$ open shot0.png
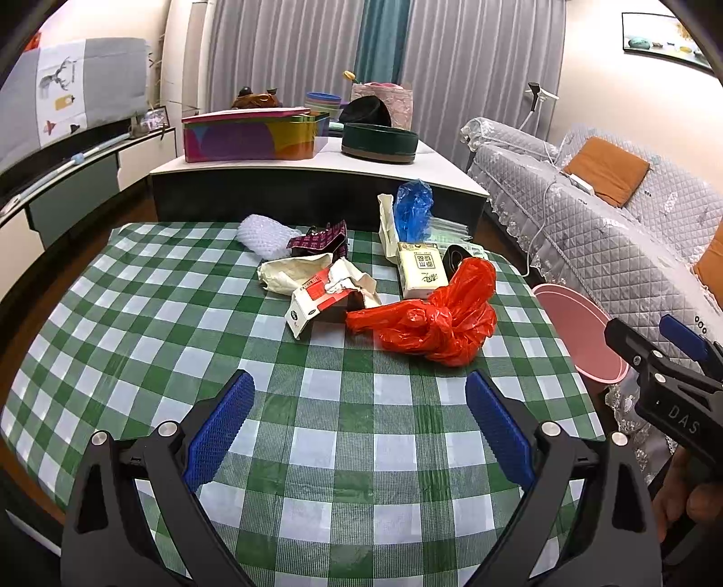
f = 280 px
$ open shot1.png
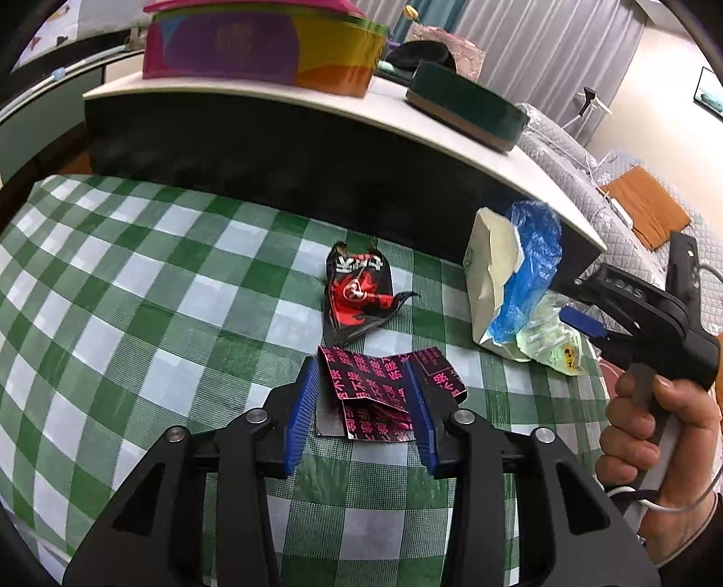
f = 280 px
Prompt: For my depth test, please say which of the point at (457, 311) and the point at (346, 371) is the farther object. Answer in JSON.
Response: {"result": "point at (457, 311)"}

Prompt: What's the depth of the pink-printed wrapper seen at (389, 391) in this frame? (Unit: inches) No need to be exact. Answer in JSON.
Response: {"result_in": 6}

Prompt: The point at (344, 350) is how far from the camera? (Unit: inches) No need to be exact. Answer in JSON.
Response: {"result_in": 6}

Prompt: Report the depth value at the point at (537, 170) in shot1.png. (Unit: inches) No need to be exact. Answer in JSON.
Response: {"result_in": 12}

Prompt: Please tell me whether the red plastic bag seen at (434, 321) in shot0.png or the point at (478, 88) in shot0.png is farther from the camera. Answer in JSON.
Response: {"result": "point at (478, 88) in shot0.png"}

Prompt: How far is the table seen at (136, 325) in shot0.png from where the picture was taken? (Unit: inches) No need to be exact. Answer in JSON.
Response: {"result_in": 9}

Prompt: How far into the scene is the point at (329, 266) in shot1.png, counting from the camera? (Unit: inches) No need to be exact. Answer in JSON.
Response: {"result_in": 7}

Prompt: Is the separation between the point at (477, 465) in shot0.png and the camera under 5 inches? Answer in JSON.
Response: {"result": false}

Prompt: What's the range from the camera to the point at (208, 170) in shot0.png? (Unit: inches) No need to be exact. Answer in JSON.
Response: {"result_in": 14}

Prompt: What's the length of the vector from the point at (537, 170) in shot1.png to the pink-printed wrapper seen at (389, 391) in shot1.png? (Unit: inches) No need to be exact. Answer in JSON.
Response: {"result_in": 14}

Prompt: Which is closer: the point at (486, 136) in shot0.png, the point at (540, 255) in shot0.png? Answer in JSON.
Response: {"result": "point at (540, 255) in shot0.png"}

